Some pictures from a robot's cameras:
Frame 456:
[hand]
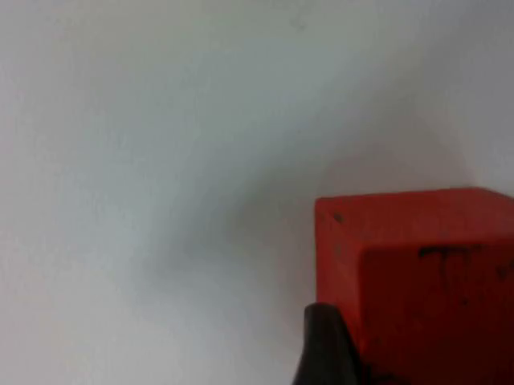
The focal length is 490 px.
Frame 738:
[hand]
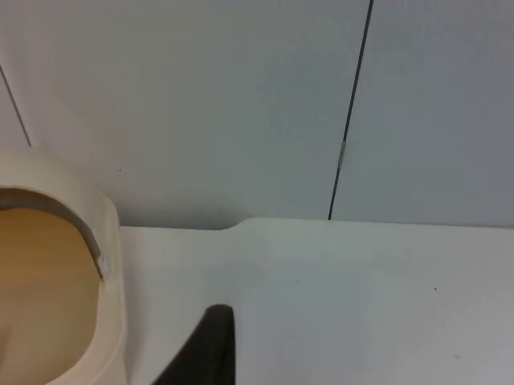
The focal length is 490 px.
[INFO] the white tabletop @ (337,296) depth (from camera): 641 millimeters
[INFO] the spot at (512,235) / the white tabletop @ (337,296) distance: 296 millimeters
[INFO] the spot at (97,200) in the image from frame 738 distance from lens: 502 millimeters
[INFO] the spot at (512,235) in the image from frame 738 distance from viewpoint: 731 millimeters
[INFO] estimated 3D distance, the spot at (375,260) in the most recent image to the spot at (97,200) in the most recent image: 387 millimeters
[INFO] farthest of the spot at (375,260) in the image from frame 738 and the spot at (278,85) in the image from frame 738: the spot at (375,260) in the image from frame 738
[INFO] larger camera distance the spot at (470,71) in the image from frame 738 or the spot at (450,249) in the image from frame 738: the spot at (450,249) in the image from frame 738
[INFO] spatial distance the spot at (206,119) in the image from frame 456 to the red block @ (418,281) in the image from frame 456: 73 millimeters
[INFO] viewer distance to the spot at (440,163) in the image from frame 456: 143 millimeters
